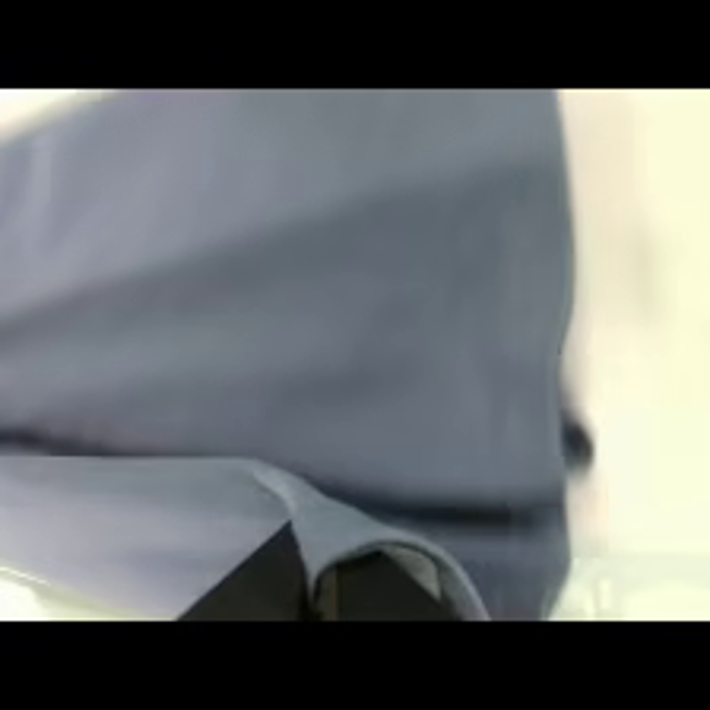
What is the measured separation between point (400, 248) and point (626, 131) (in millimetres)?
71

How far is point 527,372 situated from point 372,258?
0.062 meters

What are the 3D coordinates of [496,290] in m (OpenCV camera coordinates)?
(0.057, -0.032, 0.221)

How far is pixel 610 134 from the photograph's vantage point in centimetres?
19.3

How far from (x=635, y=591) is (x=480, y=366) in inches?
3.14

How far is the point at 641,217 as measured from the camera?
192 mm

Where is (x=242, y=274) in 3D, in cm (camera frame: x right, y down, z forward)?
(-2.4, -4.3, 26.0)

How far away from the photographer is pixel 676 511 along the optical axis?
0.202 metres

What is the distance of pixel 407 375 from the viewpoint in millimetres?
237

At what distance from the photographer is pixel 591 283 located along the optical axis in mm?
203

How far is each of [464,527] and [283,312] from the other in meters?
0.095

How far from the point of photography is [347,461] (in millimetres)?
247

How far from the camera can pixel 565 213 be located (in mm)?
204

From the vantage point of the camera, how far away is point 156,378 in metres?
0.281

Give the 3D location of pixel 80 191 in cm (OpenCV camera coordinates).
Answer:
(-9.4, -8.4, 30.2)

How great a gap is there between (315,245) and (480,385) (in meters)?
0.072

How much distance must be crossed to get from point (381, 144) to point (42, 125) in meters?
0.162

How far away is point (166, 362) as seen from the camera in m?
0.278
